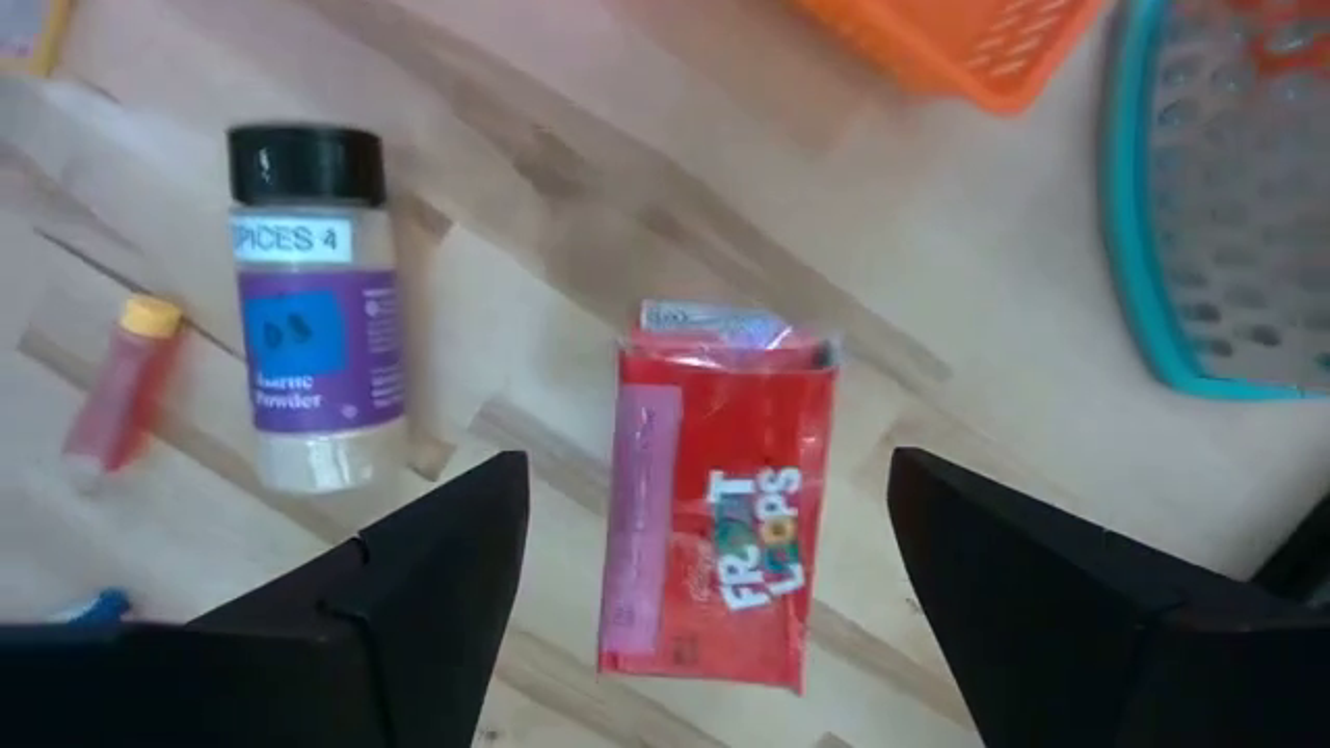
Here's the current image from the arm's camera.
Comparing how far the purple spice jar and the small red tube are from the camera, the nearer is the purple spice jar.
The true length of the purple spice jar, not its pixel size, is 11cm.
